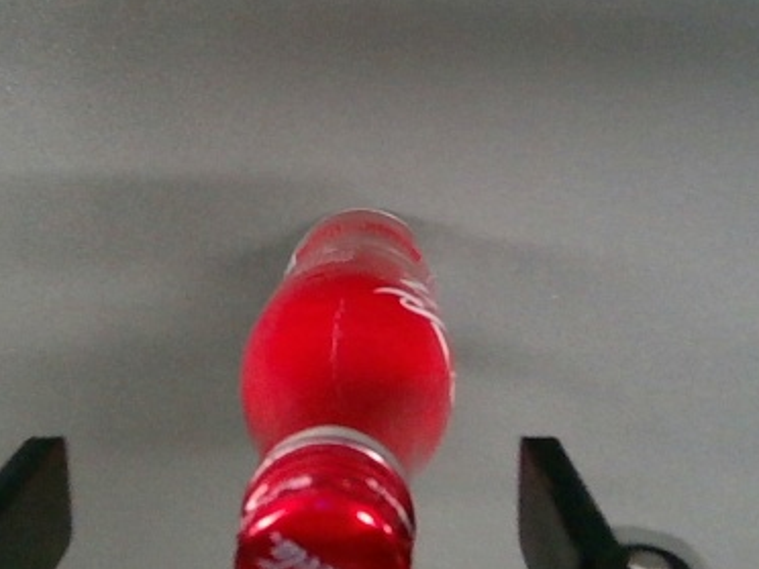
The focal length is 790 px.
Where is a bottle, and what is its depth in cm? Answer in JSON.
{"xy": [349, 382], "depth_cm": 14.8}
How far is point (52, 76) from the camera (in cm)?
28.8
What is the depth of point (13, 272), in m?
0.296
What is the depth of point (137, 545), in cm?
30.6
